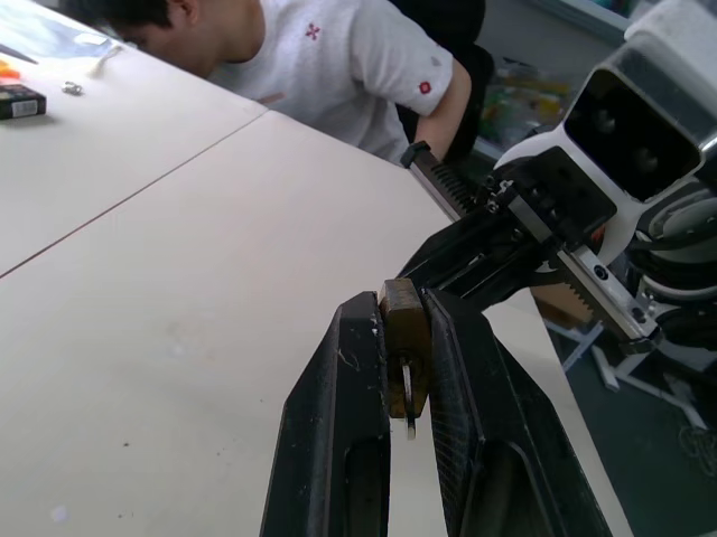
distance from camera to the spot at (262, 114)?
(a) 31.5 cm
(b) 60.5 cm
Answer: (b)
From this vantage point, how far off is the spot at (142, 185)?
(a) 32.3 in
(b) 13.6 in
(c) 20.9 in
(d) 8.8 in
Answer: (b)
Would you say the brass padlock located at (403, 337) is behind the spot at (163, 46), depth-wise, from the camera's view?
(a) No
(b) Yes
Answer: (a)
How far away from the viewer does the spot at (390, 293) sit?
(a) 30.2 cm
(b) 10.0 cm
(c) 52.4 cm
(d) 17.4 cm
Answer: (b)
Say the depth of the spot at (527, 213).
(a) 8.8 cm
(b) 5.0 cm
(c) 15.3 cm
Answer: (c)
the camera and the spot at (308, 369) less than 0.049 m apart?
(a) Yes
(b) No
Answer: (b)
